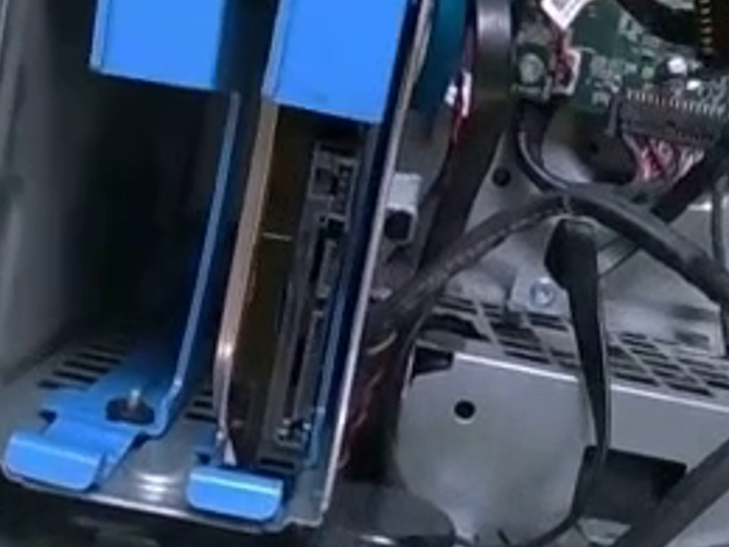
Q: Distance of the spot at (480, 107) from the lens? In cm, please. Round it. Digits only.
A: 22
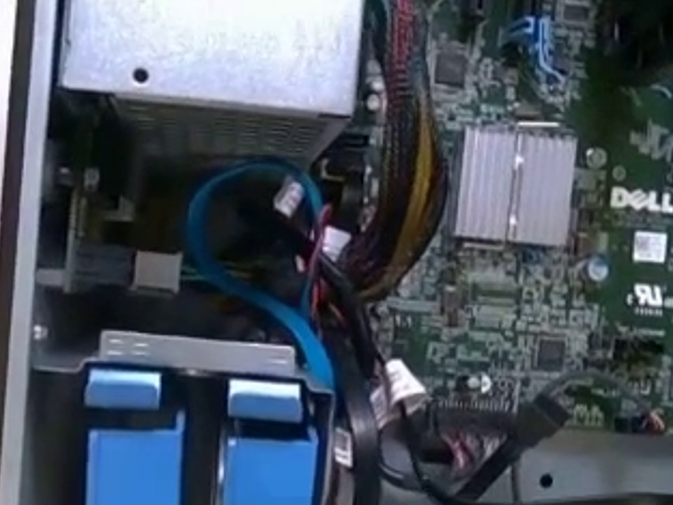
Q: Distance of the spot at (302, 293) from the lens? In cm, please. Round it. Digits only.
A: 25
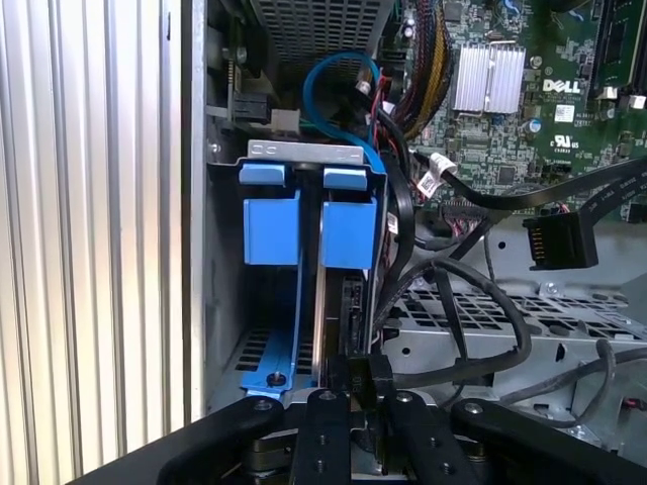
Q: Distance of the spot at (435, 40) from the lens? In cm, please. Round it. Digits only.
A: 20
